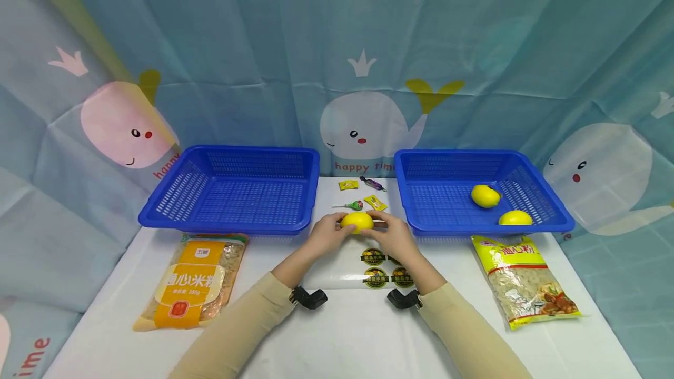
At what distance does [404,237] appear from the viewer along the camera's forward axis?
1.544 feet

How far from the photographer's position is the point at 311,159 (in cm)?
63.0

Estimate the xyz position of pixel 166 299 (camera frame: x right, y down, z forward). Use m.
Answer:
(-0.328, 0.225, 0.452)

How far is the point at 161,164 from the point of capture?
656 mm

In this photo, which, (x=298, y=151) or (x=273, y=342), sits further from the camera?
(x=298, y=151)

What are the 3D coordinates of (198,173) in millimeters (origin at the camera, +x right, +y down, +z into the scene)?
(-387, -48, 655)

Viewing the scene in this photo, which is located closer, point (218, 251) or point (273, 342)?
point (273, 342)

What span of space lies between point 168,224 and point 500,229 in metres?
0.76

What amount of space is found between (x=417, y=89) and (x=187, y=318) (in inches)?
25.87

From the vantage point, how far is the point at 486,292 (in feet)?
1.68

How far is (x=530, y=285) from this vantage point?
0.48 meters

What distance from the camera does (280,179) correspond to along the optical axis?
2.312ft

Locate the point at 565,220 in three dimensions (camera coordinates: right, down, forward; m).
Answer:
(0.469, 0.073, 0.517)

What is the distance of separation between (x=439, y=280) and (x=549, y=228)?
1.056 feet

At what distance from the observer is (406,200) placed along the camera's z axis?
65.8cm

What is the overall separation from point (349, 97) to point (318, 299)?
44.4 centimetres

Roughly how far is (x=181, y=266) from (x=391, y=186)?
1.755ft

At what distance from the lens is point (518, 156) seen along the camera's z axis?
640 mm

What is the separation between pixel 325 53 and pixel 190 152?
1.458 feet

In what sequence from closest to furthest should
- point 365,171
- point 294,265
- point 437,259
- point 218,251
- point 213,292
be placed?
point 294,265 < point 213,292 < point 218,251 < point 437,259 < point 365,171

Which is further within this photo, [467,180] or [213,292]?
[467,180]

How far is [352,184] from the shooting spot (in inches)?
26.92

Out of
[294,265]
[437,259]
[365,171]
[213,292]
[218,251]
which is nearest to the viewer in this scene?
[294,265]
